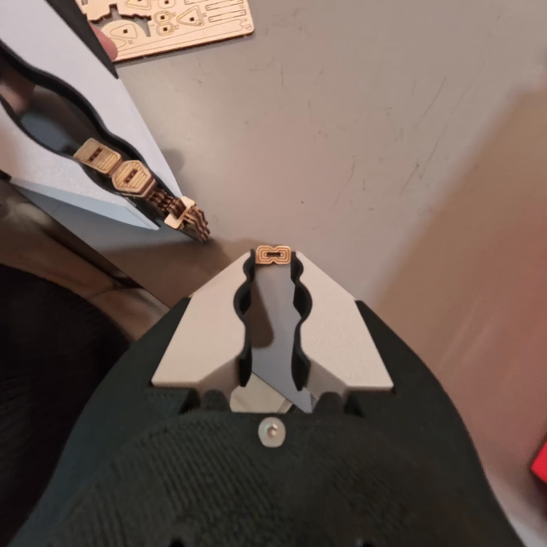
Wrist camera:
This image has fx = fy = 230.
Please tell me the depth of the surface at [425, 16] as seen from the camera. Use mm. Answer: approx. 173 mm
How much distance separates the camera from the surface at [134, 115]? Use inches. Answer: approx. 4.8 in
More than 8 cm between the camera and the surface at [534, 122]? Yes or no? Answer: yes
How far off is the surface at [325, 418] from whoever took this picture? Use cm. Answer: approx. 5.2 cm
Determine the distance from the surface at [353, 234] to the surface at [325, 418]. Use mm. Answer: approx. 131 mm
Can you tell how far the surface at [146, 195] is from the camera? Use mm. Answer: approx. 122 mm
